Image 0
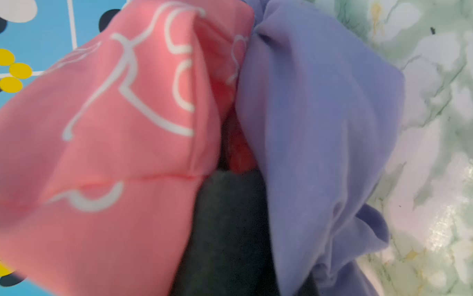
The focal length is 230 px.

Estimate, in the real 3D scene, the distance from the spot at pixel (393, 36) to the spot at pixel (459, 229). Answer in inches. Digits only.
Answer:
5
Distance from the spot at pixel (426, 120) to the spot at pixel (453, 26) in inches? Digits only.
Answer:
2
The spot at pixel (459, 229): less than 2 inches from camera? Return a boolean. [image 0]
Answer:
false
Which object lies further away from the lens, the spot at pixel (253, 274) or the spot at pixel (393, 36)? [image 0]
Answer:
spot at pixel (393, 36)
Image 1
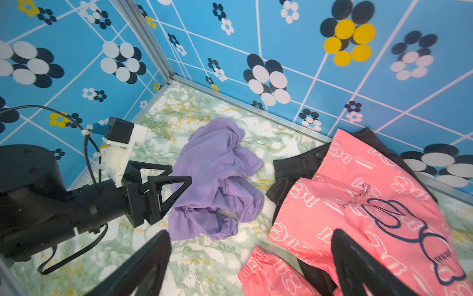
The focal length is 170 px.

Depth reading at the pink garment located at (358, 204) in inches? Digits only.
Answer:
14
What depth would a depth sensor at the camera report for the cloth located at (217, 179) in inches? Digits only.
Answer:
17
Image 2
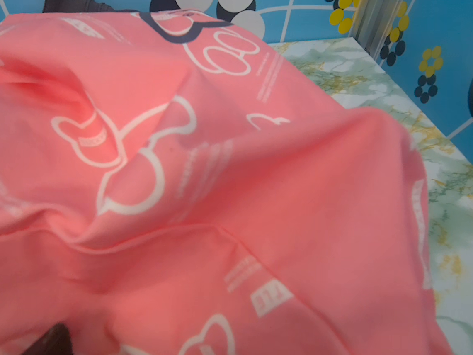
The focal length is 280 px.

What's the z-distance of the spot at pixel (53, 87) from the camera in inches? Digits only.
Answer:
4
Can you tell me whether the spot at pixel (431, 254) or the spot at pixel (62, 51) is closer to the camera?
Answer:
spot at pixel (62, 51)
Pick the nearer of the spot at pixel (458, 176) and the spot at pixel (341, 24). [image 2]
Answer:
spot at pixel (458, 176)
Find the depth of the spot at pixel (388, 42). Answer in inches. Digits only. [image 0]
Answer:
6
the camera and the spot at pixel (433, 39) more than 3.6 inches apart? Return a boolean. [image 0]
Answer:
true
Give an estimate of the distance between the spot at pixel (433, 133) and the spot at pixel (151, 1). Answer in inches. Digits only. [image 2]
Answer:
14
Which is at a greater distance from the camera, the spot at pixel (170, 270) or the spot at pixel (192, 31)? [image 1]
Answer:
spot at pixel (192, 31)
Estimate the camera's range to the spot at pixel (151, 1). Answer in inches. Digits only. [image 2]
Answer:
14
